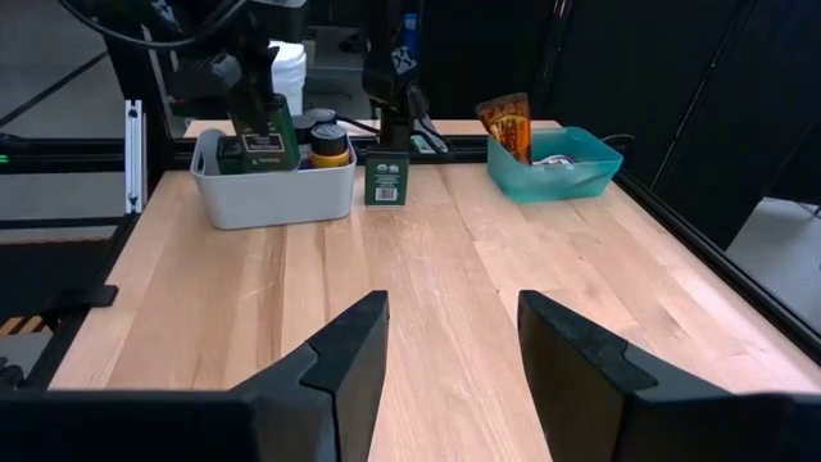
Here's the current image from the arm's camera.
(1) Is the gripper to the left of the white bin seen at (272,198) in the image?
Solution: No
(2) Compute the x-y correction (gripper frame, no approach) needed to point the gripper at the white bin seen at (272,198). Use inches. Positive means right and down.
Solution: (-7.2, 3.2)
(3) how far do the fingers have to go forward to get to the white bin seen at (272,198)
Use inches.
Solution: 15.3
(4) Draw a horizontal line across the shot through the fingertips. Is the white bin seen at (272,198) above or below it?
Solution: Above
